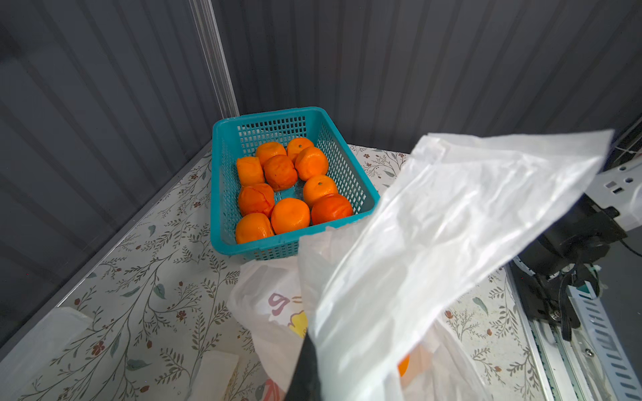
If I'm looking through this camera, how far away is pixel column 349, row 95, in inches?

Its depth is about 23.2 in.

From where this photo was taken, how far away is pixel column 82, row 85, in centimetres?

It's about 36.2 cm away.

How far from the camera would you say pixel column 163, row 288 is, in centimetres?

It's roughly 36.9 cm from the lens.

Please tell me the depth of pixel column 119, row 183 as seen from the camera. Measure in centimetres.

About 44.6 cm from the camera.

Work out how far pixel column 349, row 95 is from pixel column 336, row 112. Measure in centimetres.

They're about 5.8 cm apart.

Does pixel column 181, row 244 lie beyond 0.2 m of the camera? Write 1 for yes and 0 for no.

1

